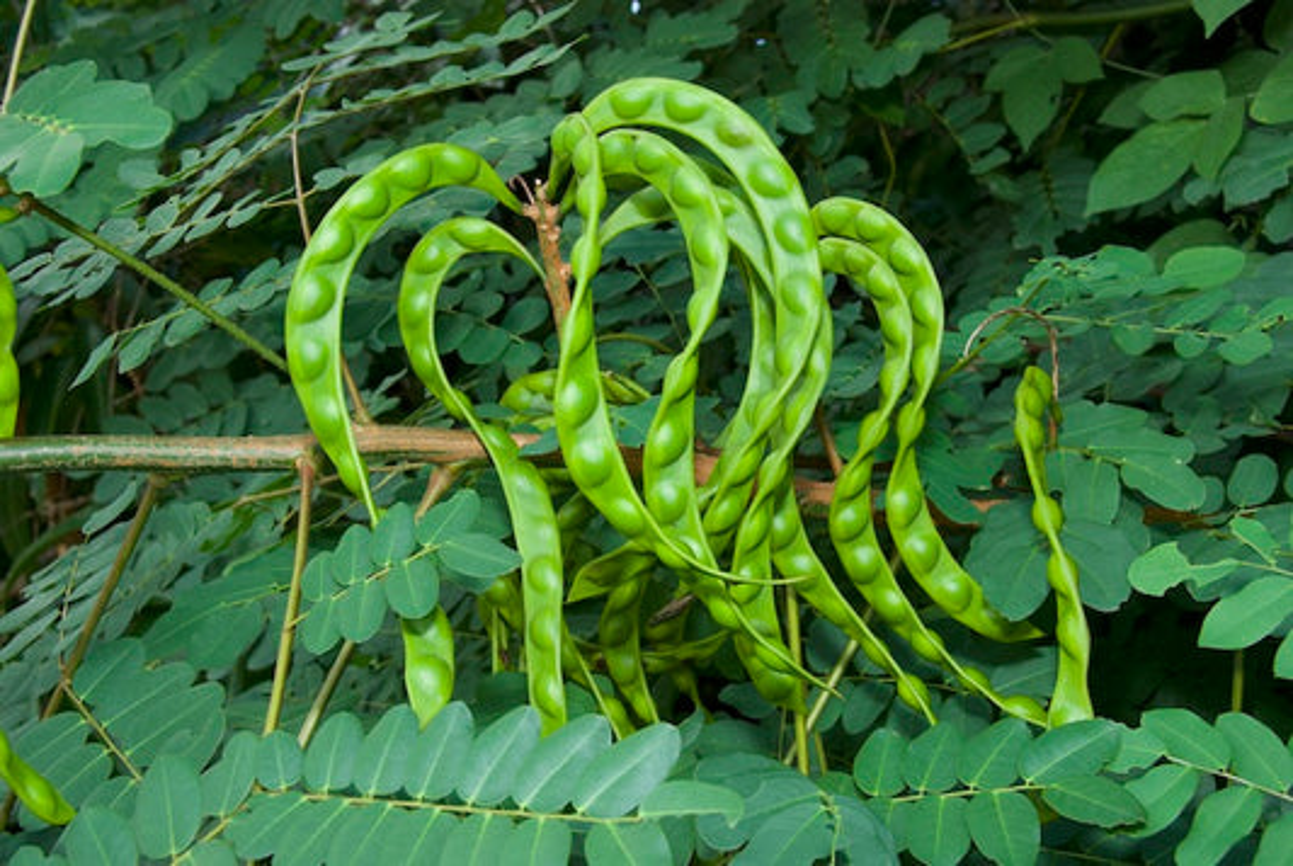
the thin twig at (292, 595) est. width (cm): 0.4
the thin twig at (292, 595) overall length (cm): 9.6
